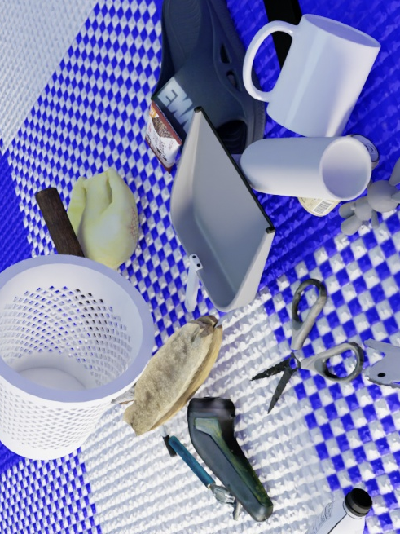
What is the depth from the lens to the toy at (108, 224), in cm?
101.9
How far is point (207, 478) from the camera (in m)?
0.88
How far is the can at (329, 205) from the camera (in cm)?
68.9
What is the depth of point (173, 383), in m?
0.83
